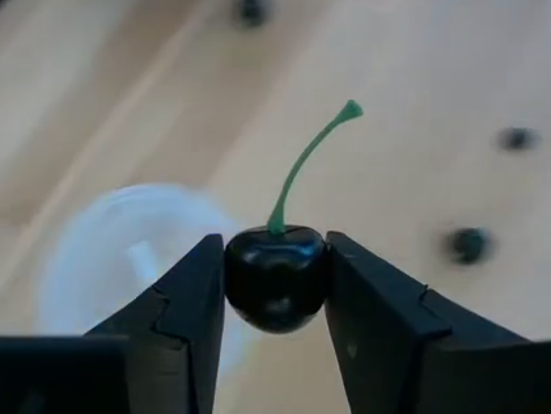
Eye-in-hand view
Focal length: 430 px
Give me the width of the dark round berry at (469, 243), please.
The dark round berry at (469, 243): about 1.0 inches.
Who's farther from the camera here, the dark round berry at (469, 243) or the green stem?
Probably the dark round berry.
